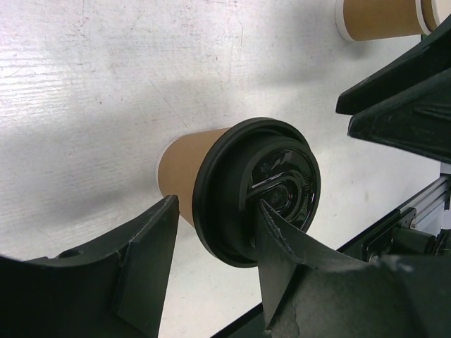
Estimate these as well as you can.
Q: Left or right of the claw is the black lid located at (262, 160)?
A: right
